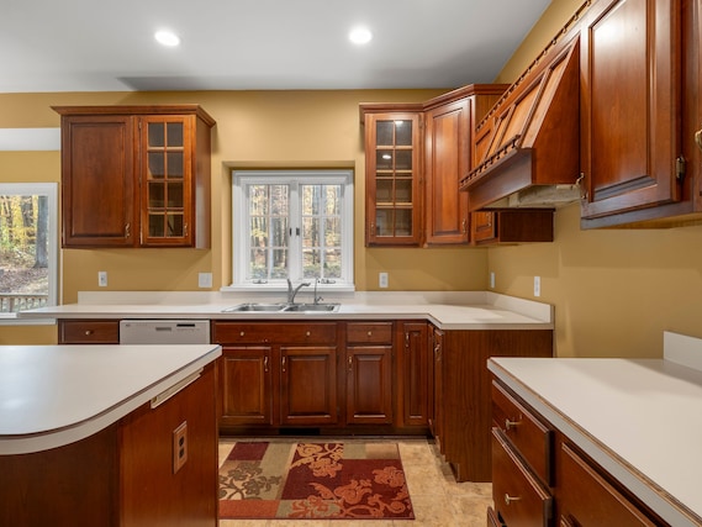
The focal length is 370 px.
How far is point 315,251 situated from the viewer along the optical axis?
10.8 feet

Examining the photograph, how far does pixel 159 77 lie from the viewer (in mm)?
2917

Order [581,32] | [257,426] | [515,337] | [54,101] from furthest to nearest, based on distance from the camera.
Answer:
[54,101] > [257,426] > [515,337] > [581,32]

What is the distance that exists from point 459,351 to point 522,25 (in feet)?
6.70

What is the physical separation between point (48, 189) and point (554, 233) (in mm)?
4336

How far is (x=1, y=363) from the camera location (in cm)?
123

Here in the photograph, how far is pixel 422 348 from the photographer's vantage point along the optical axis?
8.39 ft

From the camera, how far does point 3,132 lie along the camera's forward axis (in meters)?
3.17

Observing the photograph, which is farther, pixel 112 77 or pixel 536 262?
pixel 112 77

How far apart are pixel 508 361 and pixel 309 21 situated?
87.2 inches

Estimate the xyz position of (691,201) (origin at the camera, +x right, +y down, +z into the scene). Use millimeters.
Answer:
(786, -142, 851)

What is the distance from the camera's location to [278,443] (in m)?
2.60

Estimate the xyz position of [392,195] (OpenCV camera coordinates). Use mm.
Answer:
(325, -525, 2874)

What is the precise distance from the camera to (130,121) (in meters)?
2.79

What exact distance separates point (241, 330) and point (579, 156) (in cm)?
220

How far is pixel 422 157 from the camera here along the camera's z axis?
9.21 ft

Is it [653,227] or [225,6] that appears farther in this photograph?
[225,6]

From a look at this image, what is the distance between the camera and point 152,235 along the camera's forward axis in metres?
2.83

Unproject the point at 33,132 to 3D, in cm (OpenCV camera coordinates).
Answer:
(-270, -111, 319)

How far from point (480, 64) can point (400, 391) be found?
8.07 ft

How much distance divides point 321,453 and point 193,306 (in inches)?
59.3

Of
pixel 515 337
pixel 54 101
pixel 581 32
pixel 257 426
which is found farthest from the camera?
pixel 54 101

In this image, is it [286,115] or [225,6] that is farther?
[286,115]
